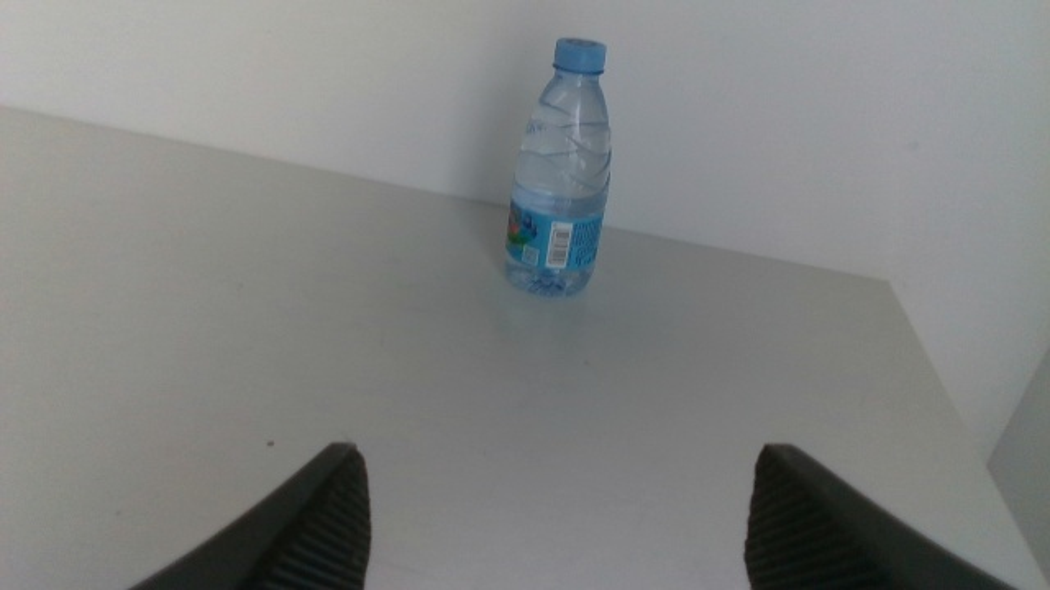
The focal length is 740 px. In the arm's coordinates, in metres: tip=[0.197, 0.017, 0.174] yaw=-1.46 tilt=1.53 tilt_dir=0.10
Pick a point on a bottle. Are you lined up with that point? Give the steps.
Bottle: pixel (560, 190)
Going straight down, the gripper lands: below the picture
Gap right in the picture: about 0.022 m
Gap up in the picture: about 0.379 m
Picture right, in the arm's axes = (cos(yaw), sin(yaw)) = (cos(-1.46), sin(-1.46)) = (0.111, -0.994)
Picture up, in the arm's axes = (-sin(yaw), cos(yaw)) = (0.994, 0.111)
Move = gap right * picture right + gap up * picture up = 0.022 * (0.111, -0.994) + 0.379 * (0.994, 0.111) = (0.379, 0.020) m
New position = tip + move = (0.197, 0.017) + (0.379, 0.020) = (0.576, 0.037) m
Length of the move = sqrt(0.379^2 + 0.020^2) = 0.380 m
Lined up (within 0.02 m)? 0.380 >= 0.02, so no
